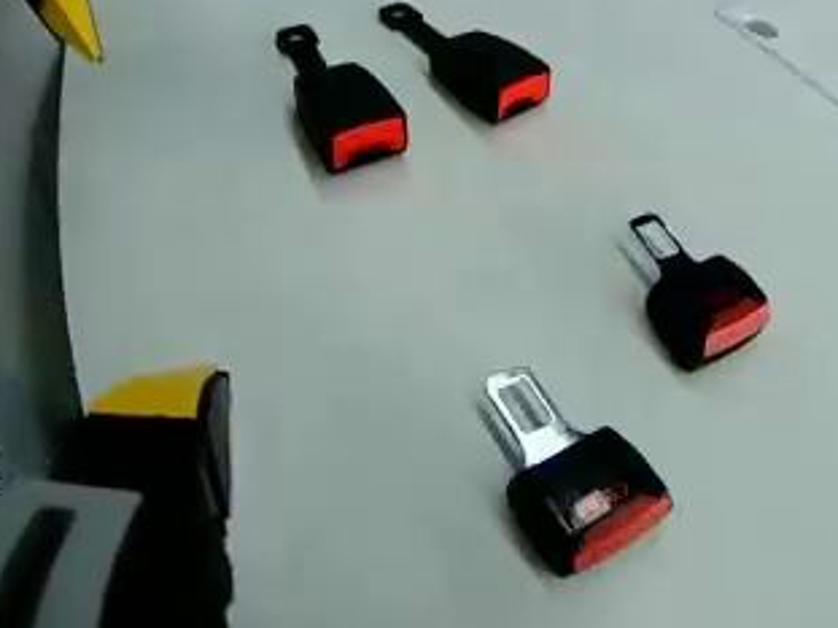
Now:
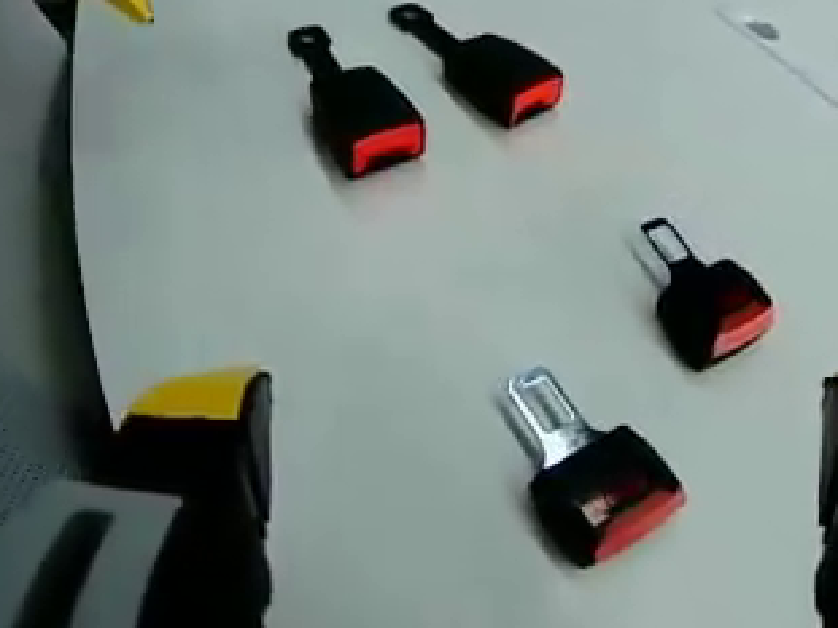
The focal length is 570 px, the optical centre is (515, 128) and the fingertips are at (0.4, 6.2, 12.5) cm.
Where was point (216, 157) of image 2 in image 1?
[199, 156]
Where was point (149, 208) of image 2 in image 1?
[130, 207]
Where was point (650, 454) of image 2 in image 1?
[635, 457]
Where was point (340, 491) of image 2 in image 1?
[313, 493]
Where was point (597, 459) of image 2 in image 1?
[578, 462]
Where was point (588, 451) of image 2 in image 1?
[569, 453]
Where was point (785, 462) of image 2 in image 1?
[781, 466]
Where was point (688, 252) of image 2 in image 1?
[679, 247]
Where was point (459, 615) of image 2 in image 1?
[435, 624]
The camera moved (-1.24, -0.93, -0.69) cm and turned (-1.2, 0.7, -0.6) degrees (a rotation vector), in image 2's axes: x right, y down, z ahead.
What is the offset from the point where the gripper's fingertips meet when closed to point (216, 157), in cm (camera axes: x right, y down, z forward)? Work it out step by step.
Same point in image 1: (199, 156)
Lens distortion: too large to triangulate
Depth by eye ≈ 29.6 cm
Right of the camera ≈ -17.2 cm
Down from the camera ≈ 1.7 cm
Offset = (right, down, depth) - fingertips = (-17.2, 1.7, 29.6) - (0.4, 6.2, 12.5) = (-17.6, -4.5, 17.1) cm
If I closed now, would that point be between the fingertips? no
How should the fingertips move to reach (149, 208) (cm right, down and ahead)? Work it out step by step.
Same point in image 1: (130, 207)
Lens distortion: too large to triangulate
Depth by eye ≈ 26.0 cm
Right of the camera ≈ -19.8 cm
Down from the camera ≈ 4.4 cm
Offset = (right, down, depth) - fingertips = (-19.8, 4.4, 26.0) - (0.4, 6.2, 12.5) = (-20.2, -1.8, 13.5) cm
If I closed now, would that point be between the fingertips? no
